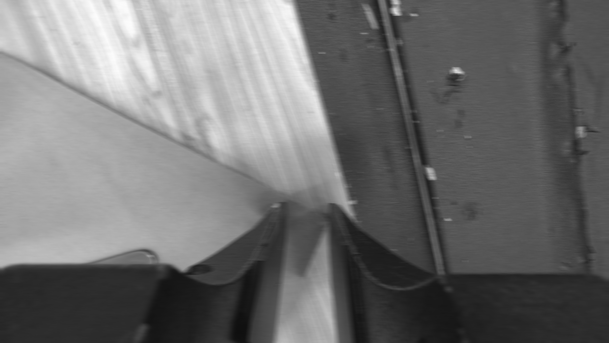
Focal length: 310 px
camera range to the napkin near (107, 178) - 161 mm.
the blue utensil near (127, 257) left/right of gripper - Left.
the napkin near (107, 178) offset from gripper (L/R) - 106 mm to the left.
